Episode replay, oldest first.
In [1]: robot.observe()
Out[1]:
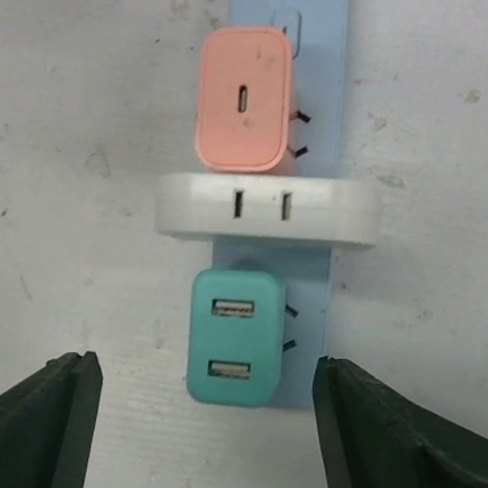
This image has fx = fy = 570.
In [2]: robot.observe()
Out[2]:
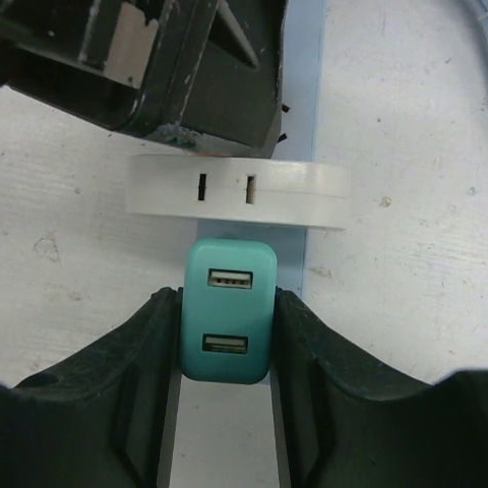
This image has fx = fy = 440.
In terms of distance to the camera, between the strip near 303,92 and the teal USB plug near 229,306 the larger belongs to the strip.
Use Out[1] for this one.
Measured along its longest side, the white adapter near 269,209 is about 60 millimetres.
